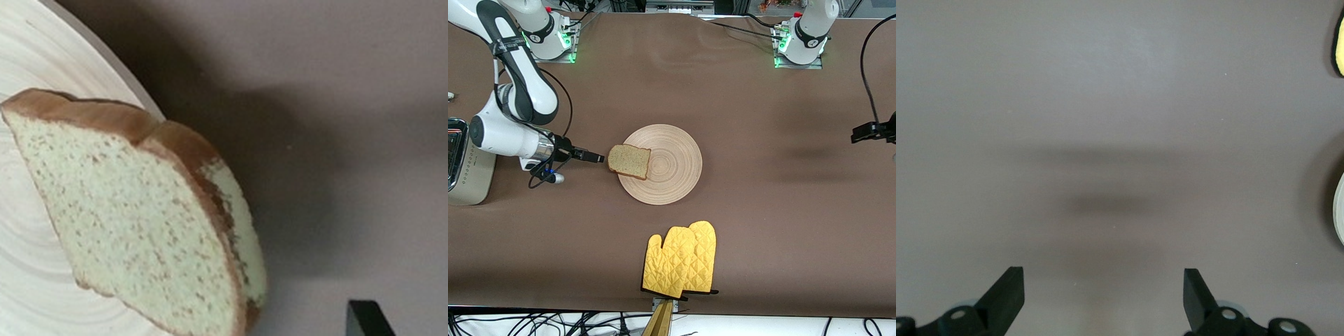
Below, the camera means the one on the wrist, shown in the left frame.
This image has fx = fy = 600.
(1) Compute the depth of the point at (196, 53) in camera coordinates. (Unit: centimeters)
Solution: Around 26.9 cm
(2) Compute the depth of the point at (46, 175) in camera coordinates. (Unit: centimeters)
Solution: Around 29.7 cm
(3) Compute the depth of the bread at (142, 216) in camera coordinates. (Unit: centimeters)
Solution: Around 25.5 cm
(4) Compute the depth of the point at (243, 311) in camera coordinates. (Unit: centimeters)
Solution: Around 24.2 cm
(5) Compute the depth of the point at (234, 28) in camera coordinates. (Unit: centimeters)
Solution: Around 25.3 cm
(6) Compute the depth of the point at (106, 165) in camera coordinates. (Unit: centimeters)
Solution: Around 25.3 cm
